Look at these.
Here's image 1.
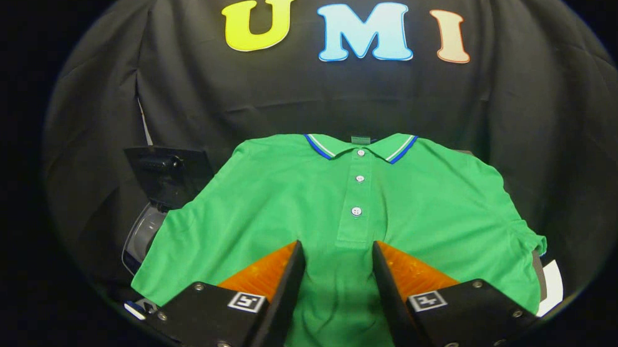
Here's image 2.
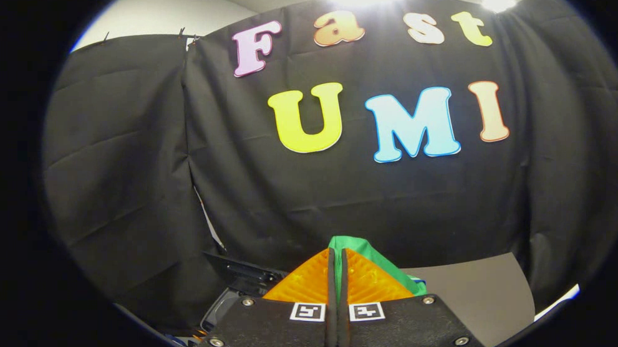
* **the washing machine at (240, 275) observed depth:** 50 cm
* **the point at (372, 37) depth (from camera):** 65 cm
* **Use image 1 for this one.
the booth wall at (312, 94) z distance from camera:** 74 cm
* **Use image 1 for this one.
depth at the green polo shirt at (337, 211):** 19 cm
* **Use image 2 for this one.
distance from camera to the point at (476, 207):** 66 cm
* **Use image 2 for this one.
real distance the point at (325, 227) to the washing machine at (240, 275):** 50 cm
